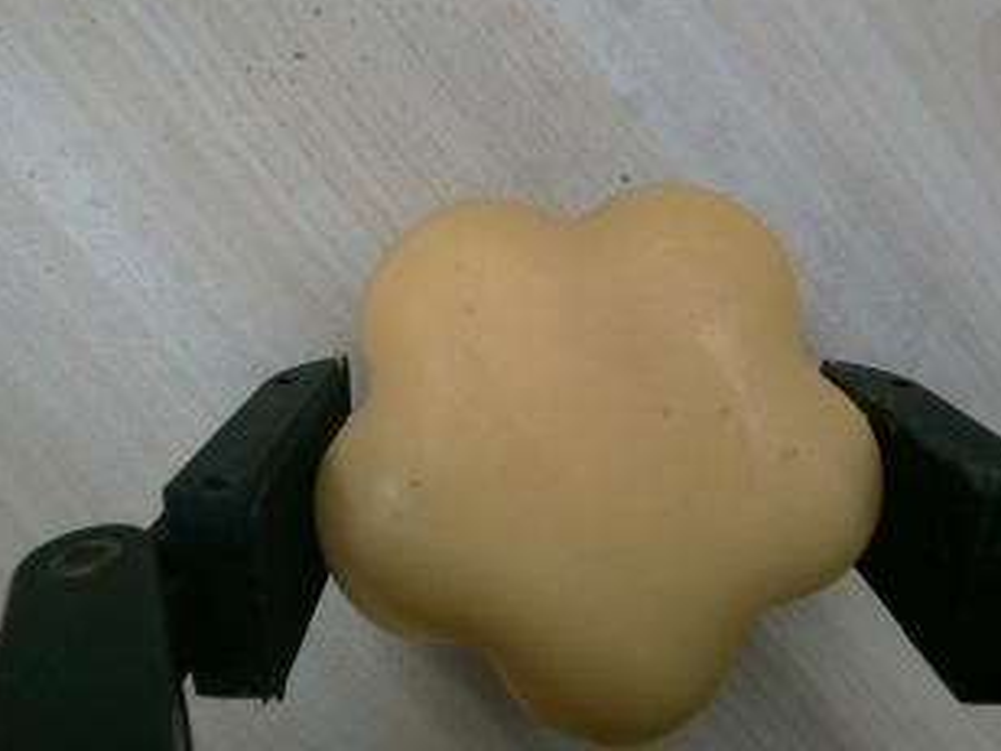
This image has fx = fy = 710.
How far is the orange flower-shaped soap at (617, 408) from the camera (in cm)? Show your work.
Actual span: about 5.8 cm
Edges: (390, 625), (781, 253)
Span in pixels = sqrt((781 - 390)^2 + (625 - 253)^2) = 540 px
Distance from the camera = focal length * actual span / span in pixels = 710 * 5.8 / 540 = 7.6 cm
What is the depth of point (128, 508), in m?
0.112
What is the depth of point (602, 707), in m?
0.067
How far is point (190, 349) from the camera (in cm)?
11.2
